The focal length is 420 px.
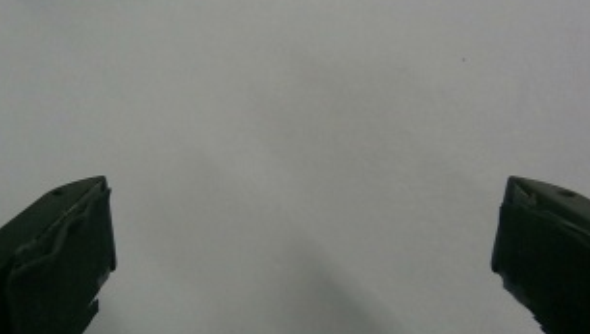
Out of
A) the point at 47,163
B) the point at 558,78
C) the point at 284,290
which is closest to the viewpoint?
the point at 284,290

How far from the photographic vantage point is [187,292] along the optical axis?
14.9 centimetres

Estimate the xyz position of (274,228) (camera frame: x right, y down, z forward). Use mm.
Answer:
(-8, 24, 161)

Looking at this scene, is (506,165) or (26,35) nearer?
(506,165)

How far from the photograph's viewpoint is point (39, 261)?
61 millimetres

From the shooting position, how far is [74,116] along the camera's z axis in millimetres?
183

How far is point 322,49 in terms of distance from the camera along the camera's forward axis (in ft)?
0.676

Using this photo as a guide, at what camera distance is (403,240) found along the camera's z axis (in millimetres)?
161

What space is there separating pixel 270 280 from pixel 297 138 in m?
0.062

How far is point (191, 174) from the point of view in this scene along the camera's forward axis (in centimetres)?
17.1

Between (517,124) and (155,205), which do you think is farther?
(517,124)

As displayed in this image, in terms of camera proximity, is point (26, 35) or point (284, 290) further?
point (26, 35)

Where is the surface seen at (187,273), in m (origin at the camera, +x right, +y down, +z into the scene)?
(-0.040, 0.039, 0.152)

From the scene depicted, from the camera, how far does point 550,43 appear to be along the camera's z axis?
21.2cm

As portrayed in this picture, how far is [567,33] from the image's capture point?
8.47 inches

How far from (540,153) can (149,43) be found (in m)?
0.185

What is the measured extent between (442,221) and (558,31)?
12.3 centimetres

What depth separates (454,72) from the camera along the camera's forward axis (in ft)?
0.661

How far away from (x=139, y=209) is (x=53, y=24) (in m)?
0.121

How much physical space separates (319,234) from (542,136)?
4.18 inches

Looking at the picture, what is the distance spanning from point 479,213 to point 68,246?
5.81 inches

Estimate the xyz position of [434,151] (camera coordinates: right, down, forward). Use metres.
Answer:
(0.058, -0.006, 0.181)

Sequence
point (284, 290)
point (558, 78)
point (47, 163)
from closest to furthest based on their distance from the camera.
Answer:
point (284, 290)
point (47, 163)
point (558, 78)
